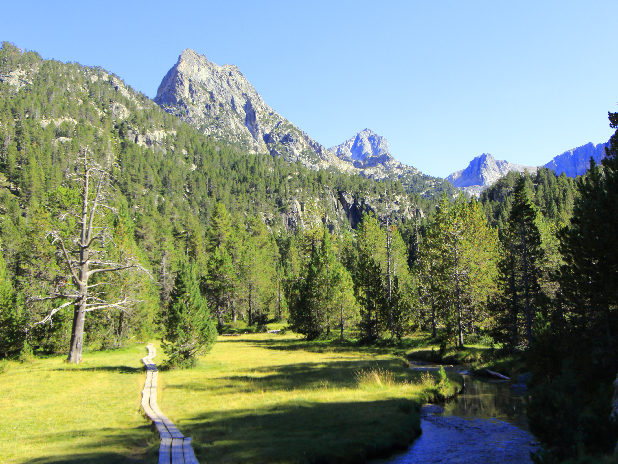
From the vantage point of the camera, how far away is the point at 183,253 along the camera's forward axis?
56.0 meters

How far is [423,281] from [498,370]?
1609cm

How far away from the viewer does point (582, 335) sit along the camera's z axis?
14920 millimetres

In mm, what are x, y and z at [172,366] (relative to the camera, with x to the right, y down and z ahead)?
(-8591, 8388, 23177)

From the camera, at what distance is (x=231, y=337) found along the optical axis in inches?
1979

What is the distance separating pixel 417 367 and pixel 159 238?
59.0 meters

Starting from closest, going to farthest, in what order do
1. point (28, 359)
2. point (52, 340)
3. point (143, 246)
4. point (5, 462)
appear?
1. point (5, 462)
2. point (28, 359)
3. point (52, 340)
4. point (143, 246)

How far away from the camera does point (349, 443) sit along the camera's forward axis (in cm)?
1153

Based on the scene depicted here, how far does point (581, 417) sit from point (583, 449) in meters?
1.03

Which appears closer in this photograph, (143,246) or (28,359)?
(28,359)

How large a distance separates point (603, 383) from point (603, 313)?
4.21 meters

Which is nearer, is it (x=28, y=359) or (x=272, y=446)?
(x=272, y=446)

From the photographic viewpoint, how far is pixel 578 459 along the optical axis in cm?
822

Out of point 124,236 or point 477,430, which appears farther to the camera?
point 124,236

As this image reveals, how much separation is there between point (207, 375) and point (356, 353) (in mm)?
15898

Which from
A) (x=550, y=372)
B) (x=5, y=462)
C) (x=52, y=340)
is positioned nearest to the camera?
(x=5, y=462)

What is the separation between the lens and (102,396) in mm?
16049

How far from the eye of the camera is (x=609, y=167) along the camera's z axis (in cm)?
1404

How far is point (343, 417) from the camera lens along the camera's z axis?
14.0m

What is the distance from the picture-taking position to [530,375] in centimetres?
1979

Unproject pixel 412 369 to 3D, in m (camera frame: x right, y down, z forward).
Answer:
(6.99, 9.30, 25.73)

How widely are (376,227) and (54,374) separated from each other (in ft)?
167

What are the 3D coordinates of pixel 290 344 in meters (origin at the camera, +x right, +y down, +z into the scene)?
(-2.06, 12.20, 40.79)
